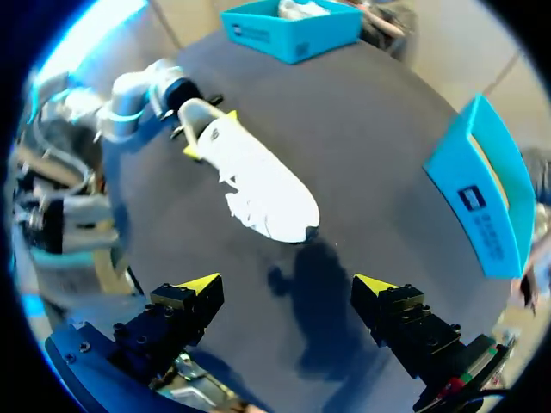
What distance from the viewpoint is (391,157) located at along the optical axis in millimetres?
300

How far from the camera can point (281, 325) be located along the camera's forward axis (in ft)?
0.88

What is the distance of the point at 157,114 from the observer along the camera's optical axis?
29.3cm

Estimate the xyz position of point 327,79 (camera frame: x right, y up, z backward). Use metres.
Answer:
(0.095, 0.317, -0.343)

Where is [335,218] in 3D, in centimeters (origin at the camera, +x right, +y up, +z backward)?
(7.8, -1.2, -29.2)

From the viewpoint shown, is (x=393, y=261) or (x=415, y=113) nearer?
(x=393, y=261)

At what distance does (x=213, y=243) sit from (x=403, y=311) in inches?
11.90

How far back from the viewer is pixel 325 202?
11.70 inches

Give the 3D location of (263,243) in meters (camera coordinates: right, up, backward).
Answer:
(-0.040, -0.052, -0.295)

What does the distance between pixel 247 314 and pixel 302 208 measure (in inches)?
8.23

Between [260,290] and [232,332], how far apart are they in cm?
10.9

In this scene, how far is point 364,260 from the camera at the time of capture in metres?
0.28

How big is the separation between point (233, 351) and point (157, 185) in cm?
39.2

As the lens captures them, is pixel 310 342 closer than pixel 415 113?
Yes

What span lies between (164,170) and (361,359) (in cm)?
57.7

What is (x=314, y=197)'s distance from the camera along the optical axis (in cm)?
30.0

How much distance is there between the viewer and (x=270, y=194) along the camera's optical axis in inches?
8.97

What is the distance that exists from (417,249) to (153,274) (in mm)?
542

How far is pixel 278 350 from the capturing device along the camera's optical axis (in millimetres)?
260

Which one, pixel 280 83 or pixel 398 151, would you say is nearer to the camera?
pixel 398 151

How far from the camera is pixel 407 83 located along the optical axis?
0.33 meters
